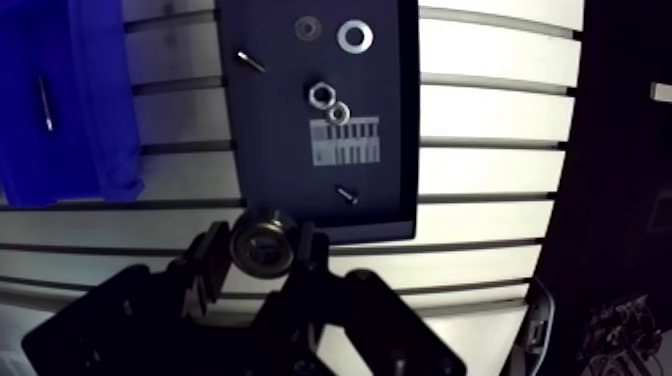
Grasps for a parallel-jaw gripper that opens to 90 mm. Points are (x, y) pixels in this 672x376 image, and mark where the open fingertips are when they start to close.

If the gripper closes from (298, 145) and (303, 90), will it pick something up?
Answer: No

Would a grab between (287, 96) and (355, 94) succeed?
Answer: Yes

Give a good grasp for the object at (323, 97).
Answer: [[293, 97], [349, 91]]

